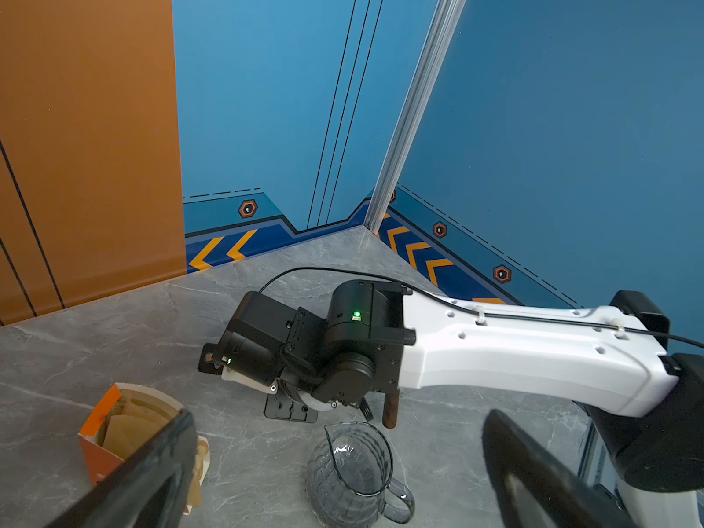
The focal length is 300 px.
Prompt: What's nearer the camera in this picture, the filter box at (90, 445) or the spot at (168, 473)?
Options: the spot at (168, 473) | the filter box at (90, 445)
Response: the spot at (168, 473)

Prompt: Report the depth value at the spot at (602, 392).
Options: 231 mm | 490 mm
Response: 231 mm

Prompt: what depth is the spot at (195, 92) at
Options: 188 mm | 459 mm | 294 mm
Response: 459 mm

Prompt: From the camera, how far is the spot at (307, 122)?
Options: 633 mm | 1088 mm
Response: 633 mm

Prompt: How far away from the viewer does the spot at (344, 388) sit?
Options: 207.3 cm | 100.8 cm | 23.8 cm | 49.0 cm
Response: 23.8 cm

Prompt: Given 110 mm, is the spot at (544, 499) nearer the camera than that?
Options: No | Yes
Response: Yes

